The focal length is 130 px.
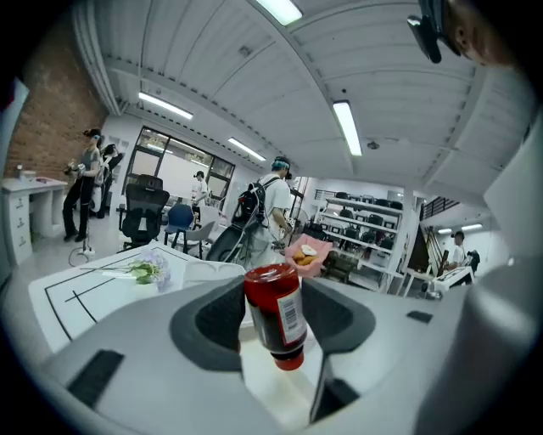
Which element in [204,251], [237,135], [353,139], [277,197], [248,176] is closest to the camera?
[277,197]

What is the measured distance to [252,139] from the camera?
2.808m

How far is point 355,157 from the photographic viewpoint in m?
2.535

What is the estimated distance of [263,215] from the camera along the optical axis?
3.561 ft

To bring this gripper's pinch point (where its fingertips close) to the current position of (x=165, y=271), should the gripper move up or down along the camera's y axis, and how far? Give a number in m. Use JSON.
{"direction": "down", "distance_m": 0.109}

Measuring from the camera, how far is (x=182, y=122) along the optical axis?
263.4 cm

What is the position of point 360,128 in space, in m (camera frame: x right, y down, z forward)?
(1.478, -1.479, 1.662)

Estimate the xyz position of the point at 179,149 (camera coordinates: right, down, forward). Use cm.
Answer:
(-275.7, -198.1, 303.1)

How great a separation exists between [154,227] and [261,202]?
140.4 cm

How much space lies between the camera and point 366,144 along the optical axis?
1969 millimetres

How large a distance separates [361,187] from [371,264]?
3317 mm

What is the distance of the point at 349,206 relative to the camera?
3.119m

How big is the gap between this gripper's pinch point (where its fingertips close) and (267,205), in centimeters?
104.5

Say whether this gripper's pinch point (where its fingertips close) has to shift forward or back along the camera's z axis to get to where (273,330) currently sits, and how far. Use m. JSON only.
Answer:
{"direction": "back", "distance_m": 0.035}

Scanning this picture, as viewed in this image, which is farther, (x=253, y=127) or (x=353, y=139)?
(x=253, y=127)

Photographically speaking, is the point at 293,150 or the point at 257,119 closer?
the point at 257,119

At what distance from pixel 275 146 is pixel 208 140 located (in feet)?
7.038

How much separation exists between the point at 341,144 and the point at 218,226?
281.8 cm

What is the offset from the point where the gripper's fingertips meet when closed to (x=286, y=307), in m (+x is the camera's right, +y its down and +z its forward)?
(0.001, 0.009, -0.033)

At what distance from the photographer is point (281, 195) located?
1.113 meters

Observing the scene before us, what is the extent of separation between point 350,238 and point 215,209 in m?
2.967

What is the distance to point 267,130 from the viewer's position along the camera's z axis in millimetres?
2615

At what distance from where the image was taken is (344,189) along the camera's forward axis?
179.01 inches

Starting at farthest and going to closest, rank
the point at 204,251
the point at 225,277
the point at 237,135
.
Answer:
the point at 237,135, the point at 204,251, the point at 225,277

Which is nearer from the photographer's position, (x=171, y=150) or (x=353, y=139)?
(x=353, y=139)

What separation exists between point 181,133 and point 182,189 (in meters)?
1.662

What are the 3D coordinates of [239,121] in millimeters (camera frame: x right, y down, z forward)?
(-735, -2113, 2414)
